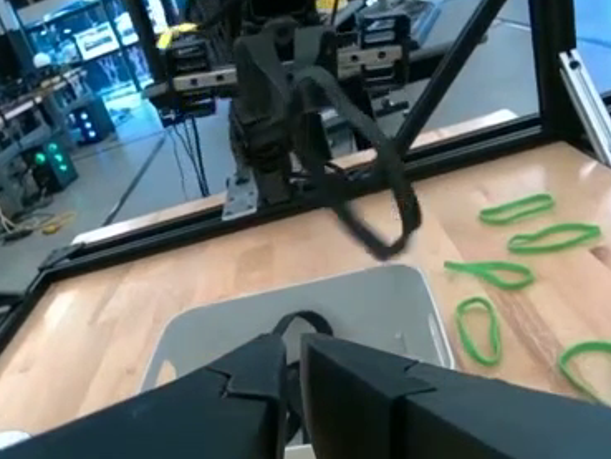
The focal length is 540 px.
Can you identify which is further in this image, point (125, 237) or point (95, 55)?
point (95, 55)

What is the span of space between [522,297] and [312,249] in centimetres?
24.6

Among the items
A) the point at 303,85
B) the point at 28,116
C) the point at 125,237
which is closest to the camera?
the point at 303,85

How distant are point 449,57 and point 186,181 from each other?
9.766ft

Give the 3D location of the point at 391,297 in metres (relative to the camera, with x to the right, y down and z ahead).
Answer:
(0.061, 0.050, 0.402)

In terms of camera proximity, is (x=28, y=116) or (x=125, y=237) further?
(x=28, y=116)

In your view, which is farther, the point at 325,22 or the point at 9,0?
the point at 9,0

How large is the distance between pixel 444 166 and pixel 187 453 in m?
0.71

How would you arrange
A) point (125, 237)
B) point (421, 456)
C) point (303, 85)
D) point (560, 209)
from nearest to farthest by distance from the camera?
point (421, 456), point (303, 85), point (560, 209), point (125, 237)

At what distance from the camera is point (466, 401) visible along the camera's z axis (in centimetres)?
6.4

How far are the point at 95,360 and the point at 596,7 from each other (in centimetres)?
450.9

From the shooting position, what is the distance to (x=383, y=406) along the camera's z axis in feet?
0.22

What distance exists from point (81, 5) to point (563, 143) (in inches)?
183.18

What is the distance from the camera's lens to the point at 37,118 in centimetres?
446.3

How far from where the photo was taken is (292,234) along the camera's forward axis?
682 mm

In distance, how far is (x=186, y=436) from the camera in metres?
0.05

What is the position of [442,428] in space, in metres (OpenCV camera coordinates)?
(0.014, 0.021, 0.058)

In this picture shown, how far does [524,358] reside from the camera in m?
0.40

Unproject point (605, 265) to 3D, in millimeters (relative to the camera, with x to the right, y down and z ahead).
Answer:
(243, 31, 471)

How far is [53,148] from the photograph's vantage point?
4.19 metres

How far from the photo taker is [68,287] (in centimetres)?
73.2

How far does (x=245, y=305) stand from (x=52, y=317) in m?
0.38

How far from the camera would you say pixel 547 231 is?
21.09 inches
